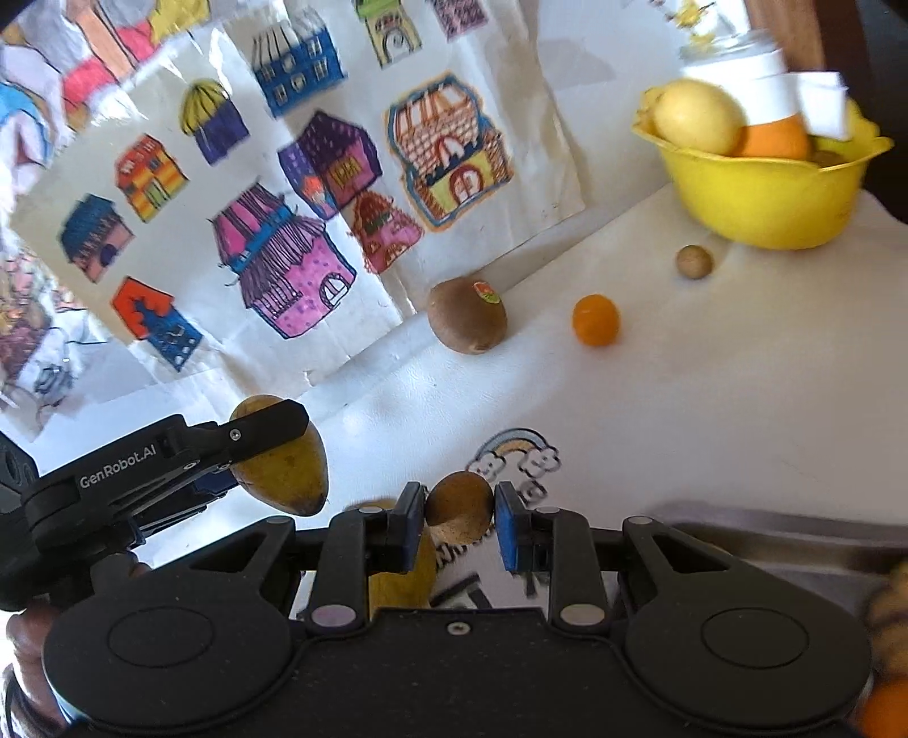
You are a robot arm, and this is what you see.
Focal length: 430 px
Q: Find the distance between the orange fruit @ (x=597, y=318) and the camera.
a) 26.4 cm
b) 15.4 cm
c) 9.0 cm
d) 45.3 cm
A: a
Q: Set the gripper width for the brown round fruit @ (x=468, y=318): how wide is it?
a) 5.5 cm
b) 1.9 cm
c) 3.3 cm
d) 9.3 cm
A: a
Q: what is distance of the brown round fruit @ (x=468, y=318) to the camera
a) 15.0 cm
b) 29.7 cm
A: b
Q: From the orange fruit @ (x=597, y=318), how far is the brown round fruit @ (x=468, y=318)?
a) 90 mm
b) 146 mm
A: a
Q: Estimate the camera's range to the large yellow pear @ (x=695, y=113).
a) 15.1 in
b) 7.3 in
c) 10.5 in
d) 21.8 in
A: b
